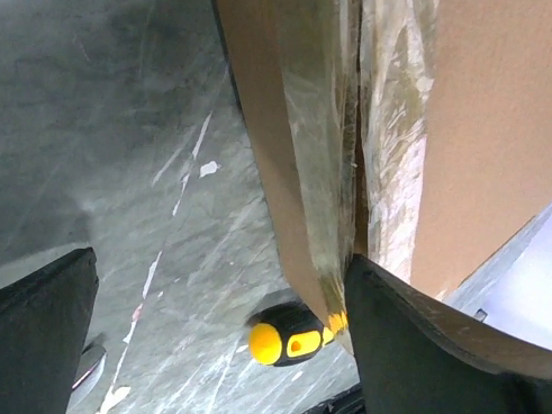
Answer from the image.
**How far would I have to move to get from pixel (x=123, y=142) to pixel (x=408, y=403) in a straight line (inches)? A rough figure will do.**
Straight-line distance, pixel (x=123, y=142) to pixel (x=408, y=403): 4 in.

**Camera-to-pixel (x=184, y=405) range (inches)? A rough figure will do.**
Along the camera's viewing axis, pixel (x=184, y=405) is 11 in out.

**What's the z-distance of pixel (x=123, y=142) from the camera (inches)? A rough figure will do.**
From the viewpoint of this photo, pixel (x=123, y=142) is 6 in away.

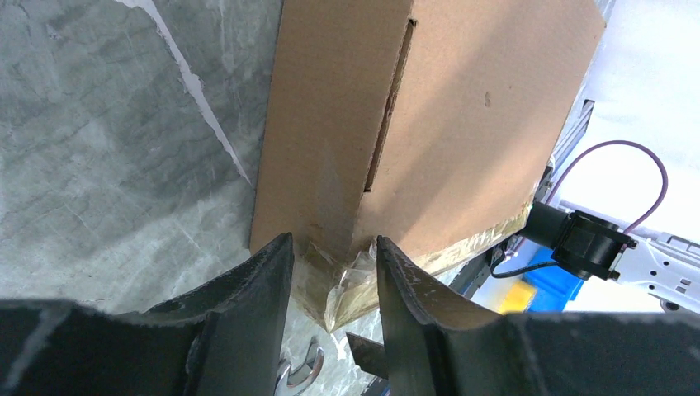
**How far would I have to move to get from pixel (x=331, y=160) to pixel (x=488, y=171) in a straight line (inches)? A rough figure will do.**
Straight-line distance, pixel (x=331, y=160) to pixel (x=488, y=171): 5 in.

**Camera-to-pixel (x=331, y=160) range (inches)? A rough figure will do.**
Along the camera's viewing axis, pixel (x=331, y=160) is 6 in out.

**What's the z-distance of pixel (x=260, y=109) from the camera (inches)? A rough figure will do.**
From the viewpoint of this photo, pixel (x=260, y=109) is 6 in away.

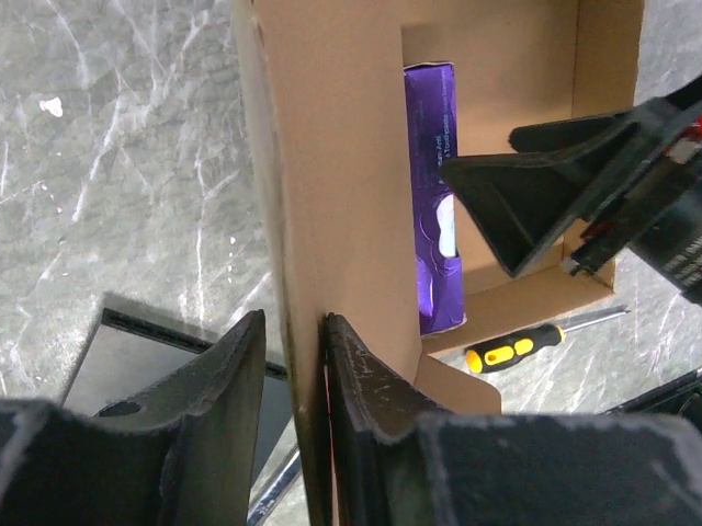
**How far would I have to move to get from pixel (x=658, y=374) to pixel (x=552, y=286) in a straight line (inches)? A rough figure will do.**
Straight-line distance, pixel (x=658, y=374) to pixel (x=552, y=286): 10 in.

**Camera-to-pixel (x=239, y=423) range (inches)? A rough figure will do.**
Along the camera's viewing axis, pixel (x=239, y=423) is 4 in out.

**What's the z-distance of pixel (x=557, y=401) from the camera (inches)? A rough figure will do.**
From the viewpoint of this photo, pixel (x=557, y=401) is 21 in away.

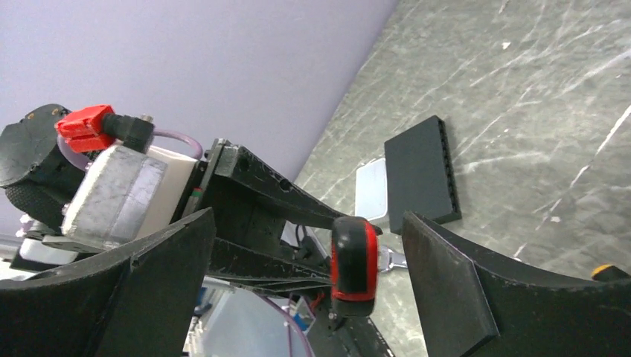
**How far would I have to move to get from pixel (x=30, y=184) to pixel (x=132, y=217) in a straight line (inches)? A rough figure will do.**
Straight-line distance, pixel (x=30, y=184) to pixel (x=132, y=217): 4 in.

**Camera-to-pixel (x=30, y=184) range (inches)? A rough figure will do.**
Along the camera's viewing axis, pixel (x=30, y=184) is 7 in out.

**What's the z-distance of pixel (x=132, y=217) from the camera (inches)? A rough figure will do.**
From the viewpoint of this photo, pixel (x=132, y=217) is 5 in away.

